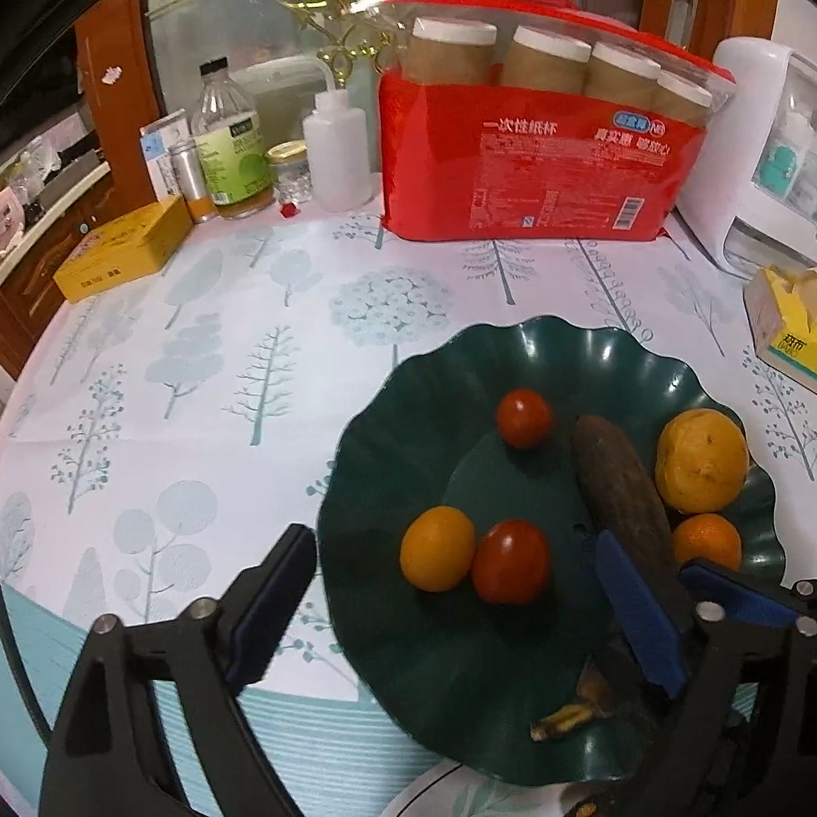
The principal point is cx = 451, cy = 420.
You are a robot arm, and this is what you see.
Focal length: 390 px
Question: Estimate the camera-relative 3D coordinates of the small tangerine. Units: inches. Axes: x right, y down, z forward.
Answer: 4.5, 2.1, 5.5

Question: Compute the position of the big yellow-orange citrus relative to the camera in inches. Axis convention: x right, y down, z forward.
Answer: 4.5, 0.6, 5.9

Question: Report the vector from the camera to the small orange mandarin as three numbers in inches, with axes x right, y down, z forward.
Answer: -0.2, 1.9, 5.7

